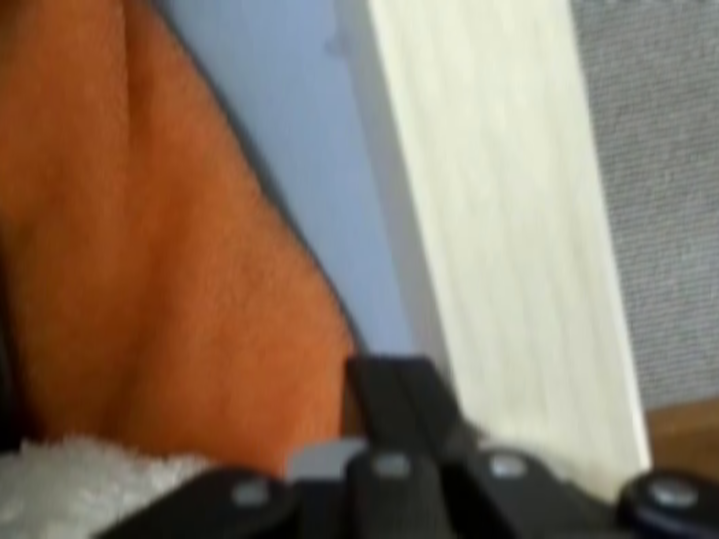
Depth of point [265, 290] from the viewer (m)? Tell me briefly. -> Roughly 0.307 m.
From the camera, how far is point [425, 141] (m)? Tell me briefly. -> The depth is 0.134 m.
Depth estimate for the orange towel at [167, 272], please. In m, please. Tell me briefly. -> Depth: 0.301 m.
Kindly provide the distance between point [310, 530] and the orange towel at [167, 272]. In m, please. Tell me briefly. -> It's about 0.189 m.
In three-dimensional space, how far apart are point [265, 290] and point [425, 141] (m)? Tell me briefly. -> I get 0.178 m.
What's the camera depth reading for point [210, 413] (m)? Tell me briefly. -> I'd say 0.307 m.
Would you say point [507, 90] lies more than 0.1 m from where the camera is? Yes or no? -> yes
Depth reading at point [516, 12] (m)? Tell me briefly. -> The depth is 0.130 m.
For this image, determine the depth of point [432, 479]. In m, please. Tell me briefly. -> 0.128 m from the camera.
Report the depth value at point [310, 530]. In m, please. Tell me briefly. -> Looks like 0.123 m.
